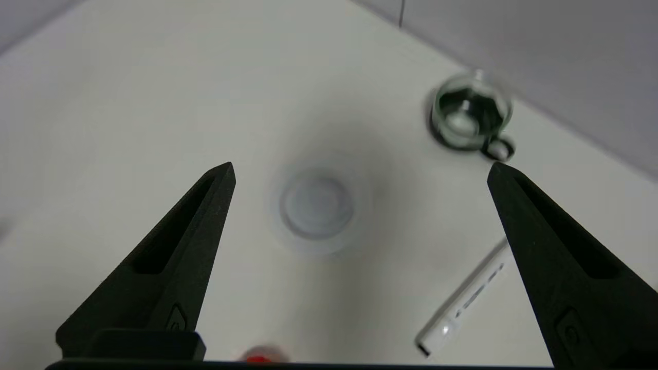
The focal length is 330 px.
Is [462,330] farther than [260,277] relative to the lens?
No

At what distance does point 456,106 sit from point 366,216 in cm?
15.1

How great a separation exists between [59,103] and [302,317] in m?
0.43

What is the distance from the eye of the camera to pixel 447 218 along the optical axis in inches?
13.60

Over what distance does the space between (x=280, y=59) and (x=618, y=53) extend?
13.93 inches

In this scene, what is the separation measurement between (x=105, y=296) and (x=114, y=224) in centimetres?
36.3

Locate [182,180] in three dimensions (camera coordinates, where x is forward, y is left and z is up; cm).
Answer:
(38.6, 17.3, 0.8)

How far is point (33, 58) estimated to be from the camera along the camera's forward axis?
474 mm

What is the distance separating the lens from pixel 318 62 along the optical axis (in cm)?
43.1

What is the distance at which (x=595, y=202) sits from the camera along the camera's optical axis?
0.34 meters

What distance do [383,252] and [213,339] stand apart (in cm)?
18.8

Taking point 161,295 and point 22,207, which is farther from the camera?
point 22,207

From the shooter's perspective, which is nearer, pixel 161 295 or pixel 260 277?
pixel 161 295

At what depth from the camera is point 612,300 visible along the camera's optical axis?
67 millimetres

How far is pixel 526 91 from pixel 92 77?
55.7 cm

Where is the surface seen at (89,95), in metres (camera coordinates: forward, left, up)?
(0.442, 0.324, 0.123)

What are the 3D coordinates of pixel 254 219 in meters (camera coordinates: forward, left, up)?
(0.362, 0.084, -0.035)

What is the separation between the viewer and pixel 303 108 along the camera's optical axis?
0.41 m

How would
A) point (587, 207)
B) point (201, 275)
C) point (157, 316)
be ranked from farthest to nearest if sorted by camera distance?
point (587, 207), point (201, 275), point (157, 316)

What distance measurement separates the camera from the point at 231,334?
1.057 feet

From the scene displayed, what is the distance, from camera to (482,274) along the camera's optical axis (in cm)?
31.9

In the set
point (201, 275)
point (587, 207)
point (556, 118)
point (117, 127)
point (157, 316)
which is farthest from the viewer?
point (117, 127)

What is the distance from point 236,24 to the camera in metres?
0.47
